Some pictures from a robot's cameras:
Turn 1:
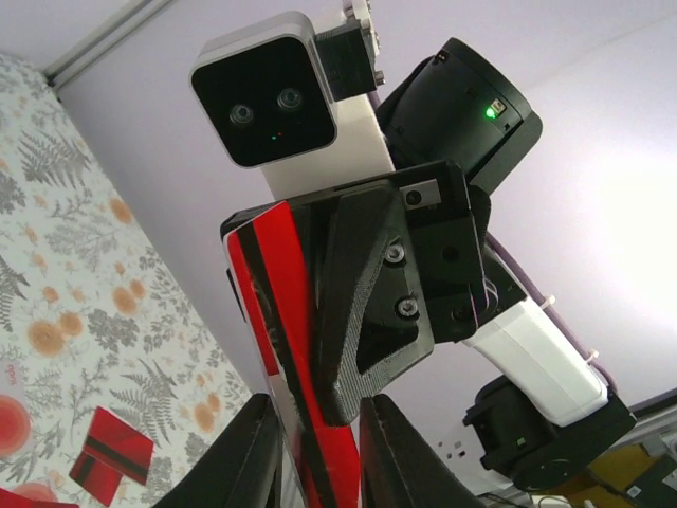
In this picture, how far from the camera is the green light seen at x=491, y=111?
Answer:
It's about 219mm away.
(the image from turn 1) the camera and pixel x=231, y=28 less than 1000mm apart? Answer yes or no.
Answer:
Yes.
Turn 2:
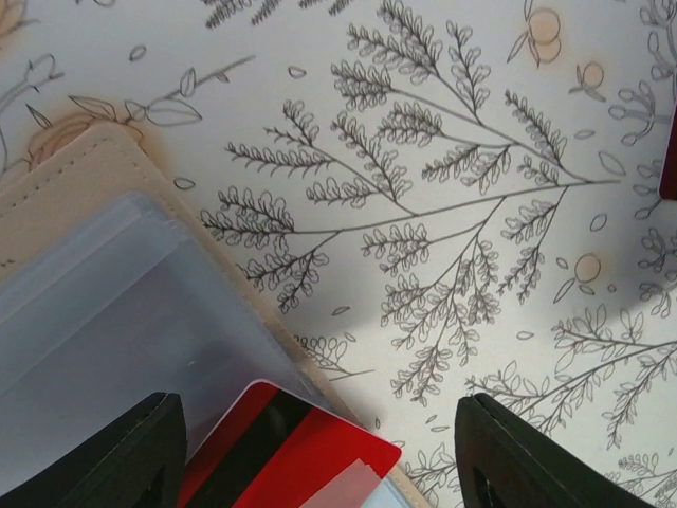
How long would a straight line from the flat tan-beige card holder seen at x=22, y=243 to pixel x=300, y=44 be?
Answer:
Estimated: 78mm.
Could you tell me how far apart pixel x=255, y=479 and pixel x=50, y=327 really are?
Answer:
Roughly 59mm.
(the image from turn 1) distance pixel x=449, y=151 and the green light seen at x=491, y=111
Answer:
I'd say 26mm.
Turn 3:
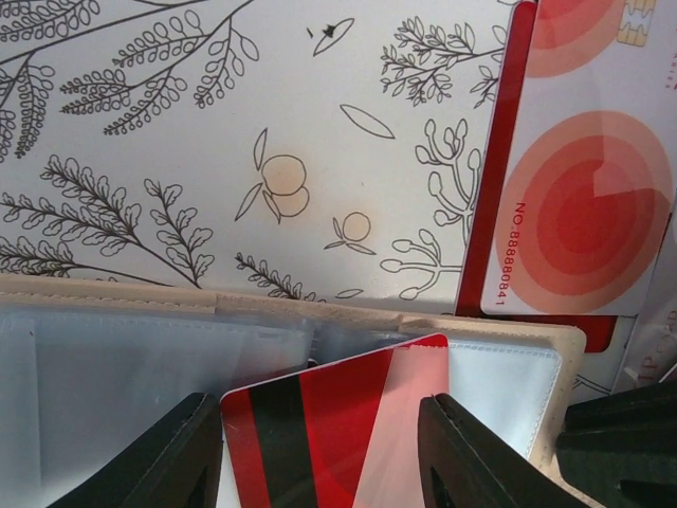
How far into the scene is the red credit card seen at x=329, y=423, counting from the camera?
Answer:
It's about 103mm away.
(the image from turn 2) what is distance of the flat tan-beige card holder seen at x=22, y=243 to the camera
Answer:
Close to 98mm.
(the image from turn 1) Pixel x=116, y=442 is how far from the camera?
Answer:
Its depth is about 473mm.
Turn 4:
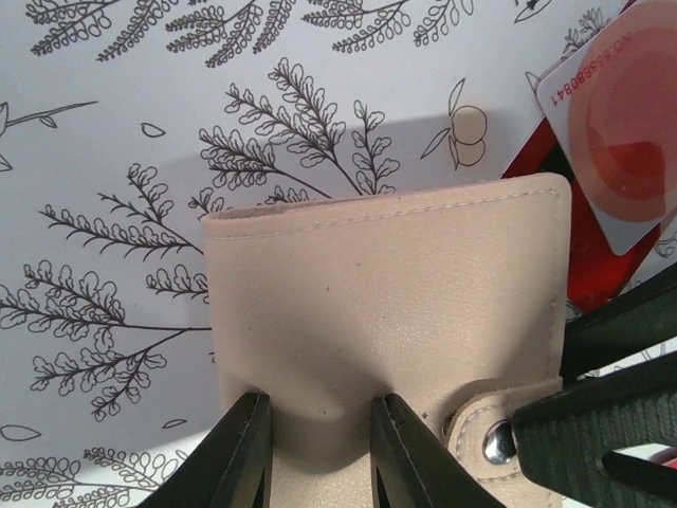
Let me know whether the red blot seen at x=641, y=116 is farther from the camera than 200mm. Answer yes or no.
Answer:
No.
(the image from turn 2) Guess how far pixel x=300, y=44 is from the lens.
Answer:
The camera is 107mm from pixel x=300, y=44.
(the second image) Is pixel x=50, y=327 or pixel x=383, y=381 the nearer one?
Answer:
It looks like pixel x=50, y=327 is nearer.
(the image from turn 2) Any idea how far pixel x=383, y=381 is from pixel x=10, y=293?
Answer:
Just about 96mm.
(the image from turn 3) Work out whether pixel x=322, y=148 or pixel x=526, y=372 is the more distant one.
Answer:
pixel x=526, y=372
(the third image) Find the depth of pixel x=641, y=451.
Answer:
111mm.
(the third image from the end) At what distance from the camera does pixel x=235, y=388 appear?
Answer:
Looks like 116mm.
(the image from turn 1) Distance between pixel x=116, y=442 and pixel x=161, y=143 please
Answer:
Around 496mm.
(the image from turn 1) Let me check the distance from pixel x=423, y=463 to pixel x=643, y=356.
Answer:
Estimated: 889mm.
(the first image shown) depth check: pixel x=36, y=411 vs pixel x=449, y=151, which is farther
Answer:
Pixel x=36, y=411 is farther.
